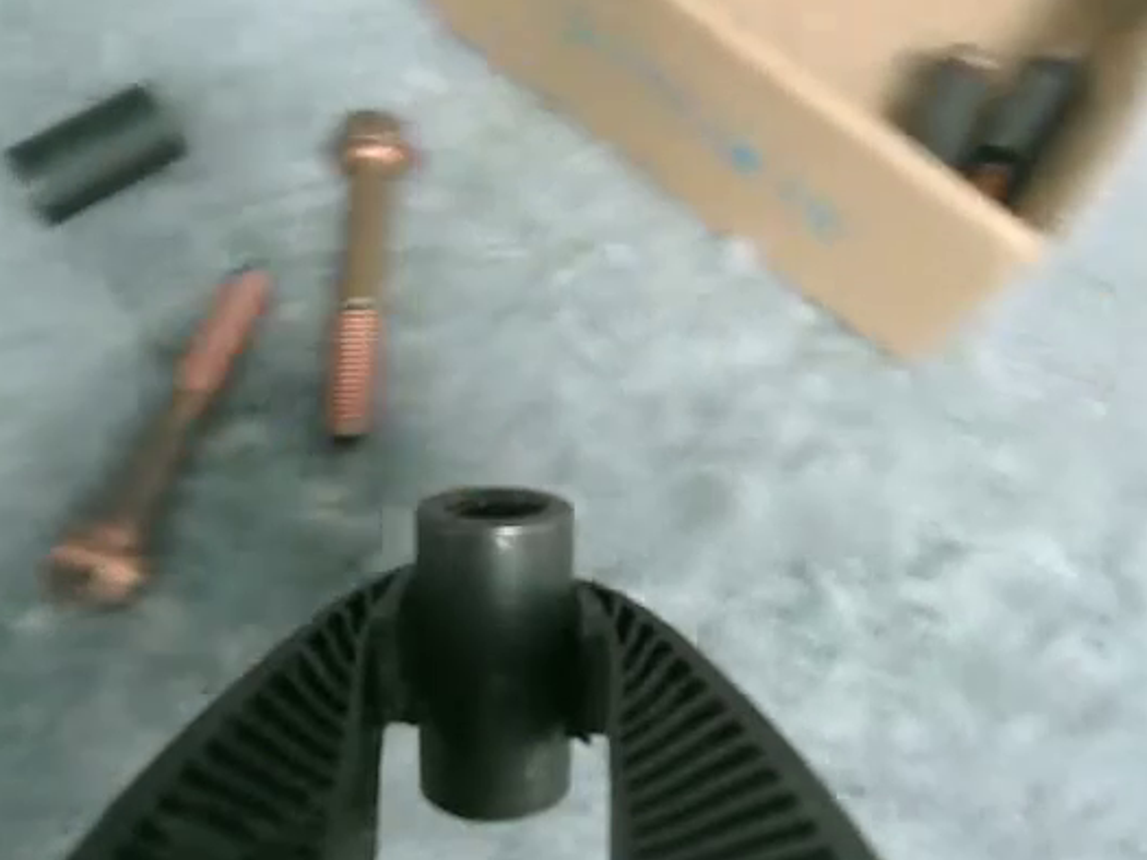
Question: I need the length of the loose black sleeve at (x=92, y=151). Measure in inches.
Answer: Around 1.3 in long.

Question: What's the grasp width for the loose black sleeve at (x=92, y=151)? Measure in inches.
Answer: Approximately 0.8 in.

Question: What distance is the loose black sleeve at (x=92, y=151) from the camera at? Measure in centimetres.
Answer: The camera is 20.8 cm from the loose black sleeve at (x=92, y=151).

